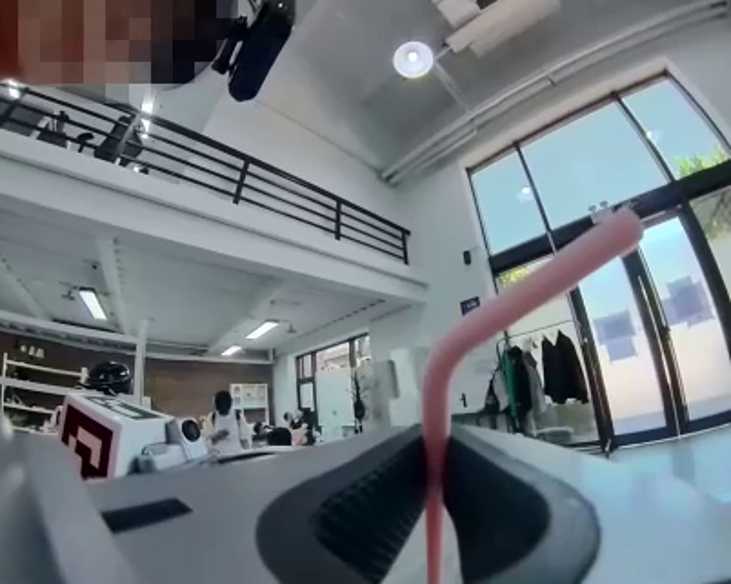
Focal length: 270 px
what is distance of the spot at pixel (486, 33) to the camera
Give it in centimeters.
250.0 cm
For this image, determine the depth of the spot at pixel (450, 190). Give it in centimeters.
396.8 cm
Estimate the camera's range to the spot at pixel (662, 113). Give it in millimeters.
1787 mm
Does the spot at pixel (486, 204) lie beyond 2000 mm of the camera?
Yes
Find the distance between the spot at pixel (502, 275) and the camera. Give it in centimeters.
330.5 cm
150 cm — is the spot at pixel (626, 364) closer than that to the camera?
No
